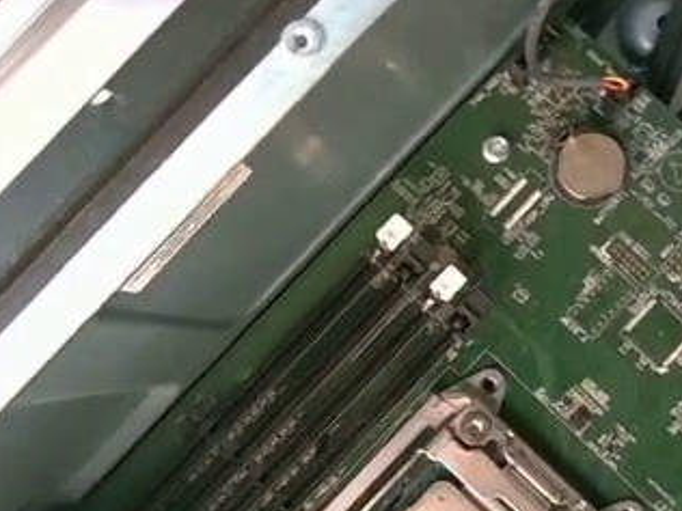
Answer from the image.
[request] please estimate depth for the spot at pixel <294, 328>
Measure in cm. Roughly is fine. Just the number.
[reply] 25
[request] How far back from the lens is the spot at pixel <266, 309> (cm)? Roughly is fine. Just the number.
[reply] 26
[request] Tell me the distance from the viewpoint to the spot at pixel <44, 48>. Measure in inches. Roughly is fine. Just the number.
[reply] 12
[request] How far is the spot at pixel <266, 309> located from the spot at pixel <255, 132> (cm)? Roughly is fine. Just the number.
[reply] 15
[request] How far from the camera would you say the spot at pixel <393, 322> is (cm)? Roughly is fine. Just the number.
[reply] 25
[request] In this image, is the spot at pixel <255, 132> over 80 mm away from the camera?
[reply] yep
